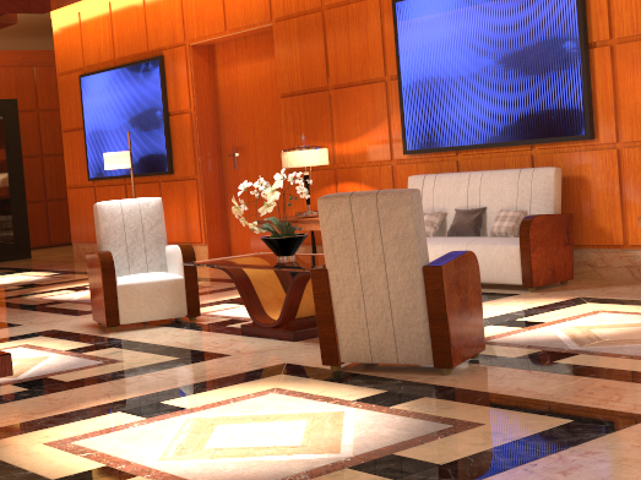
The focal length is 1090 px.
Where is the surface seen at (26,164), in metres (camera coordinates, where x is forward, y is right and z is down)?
(18.60, -5.14, -1.32)

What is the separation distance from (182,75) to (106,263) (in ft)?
17.7

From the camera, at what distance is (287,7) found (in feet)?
37.2

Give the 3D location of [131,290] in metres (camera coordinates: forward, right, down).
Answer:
(7.98, -1.40, 0.38)

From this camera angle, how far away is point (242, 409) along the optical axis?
5132 millimetres

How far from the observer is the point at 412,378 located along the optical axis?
5597 mm

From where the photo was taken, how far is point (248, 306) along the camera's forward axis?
7.37 m

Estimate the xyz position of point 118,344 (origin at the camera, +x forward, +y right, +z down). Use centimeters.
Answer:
(735, -138, 72)

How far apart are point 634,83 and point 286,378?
4221 millimetres

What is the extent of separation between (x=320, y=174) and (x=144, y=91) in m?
3.29

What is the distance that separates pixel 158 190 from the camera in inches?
531

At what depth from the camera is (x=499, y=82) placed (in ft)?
30.9

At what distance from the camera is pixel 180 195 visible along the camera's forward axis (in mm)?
13129

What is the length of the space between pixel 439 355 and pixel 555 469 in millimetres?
1710

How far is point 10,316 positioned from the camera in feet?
30.7

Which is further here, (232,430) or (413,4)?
(413,4)

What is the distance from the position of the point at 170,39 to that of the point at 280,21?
2.00 meters

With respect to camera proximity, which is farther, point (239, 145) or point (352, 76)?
point (239, 145)

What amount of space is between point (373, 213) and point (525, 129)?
13.2 ft

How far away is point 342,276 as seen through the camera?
18.8 feet

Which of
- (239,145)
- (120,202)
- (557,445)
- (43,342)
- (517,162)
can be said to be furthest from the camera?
(239,145)

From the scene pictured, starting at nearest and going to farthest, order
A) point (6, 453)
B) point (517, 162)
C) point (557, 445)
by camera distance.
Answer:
point (557, 445)
point (6, 453)
point (517, 162)

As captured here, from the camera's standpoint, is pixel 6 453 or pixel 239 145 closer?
pixel 6 453
